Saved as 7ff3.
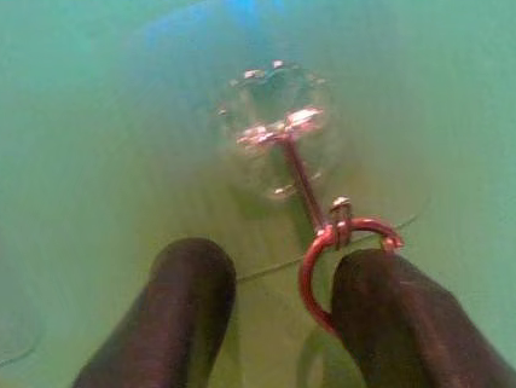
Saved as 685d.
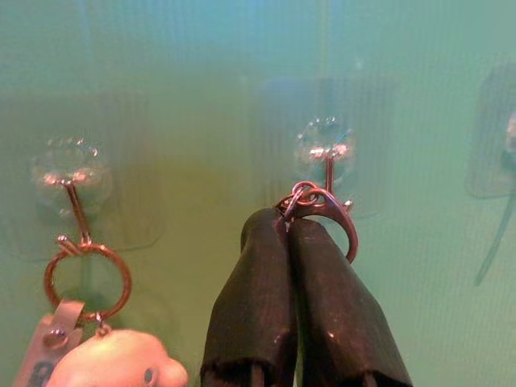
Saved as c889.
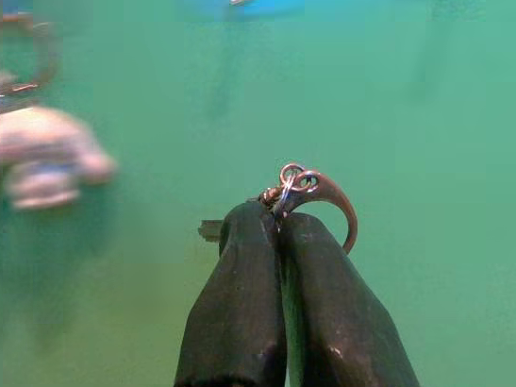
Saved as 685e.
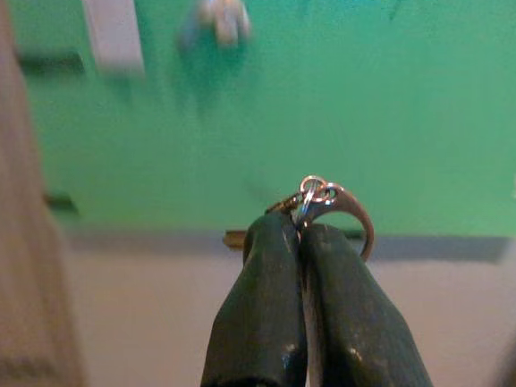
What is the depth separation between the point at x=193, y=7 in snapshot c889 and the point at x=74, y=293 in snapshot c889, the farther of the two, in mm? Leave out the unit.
28

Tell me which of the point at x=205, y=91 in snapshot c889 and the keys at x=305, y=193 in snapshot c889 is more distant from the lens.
point at x=205, y=91 in snapshot c889

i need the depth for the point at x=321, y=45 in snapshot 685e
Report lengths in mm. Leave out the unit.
366

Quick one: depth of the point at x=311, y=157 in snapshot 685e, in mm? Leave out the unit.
420

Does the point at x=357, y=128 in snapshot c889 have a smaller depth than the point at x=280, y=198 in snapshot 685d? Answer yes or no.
no

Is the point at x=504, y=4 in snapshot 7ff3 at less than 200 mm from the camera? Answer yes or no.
yes

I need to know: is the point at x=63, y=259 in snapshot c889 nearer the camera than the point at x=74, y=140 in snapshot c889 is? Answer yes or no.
no

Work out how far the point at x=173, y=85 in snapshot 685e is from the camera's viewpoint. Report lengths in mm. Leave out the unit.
374

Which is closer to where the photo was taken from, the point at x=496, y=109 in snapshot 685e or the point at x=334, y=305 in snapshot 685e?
point at x=334, y=305 in snapshot 685e

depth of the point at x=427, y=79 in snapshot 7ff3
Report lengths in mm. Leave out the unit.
100

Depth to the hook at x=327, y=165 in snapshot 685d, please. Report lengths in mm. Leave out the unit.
122

